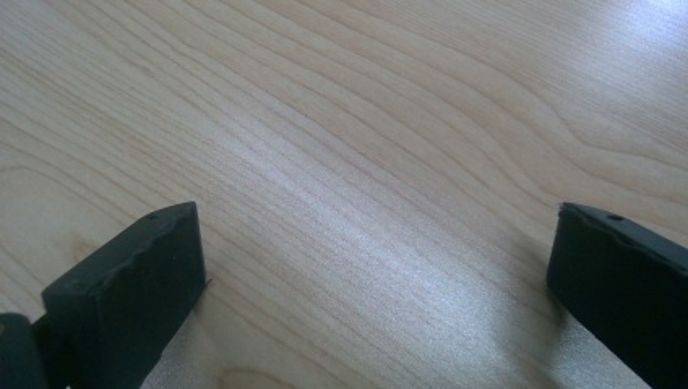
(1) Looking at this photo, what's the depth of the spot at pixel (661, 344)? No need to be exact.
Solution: The camera is 0.06 m from the spot at pixel (661, 344).
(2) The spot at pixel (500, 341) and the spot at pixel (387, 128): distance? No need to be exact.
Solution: Roughly 0.07 m.
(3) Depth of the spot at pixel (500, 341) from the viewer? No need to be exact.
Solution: That's 0.09 m.
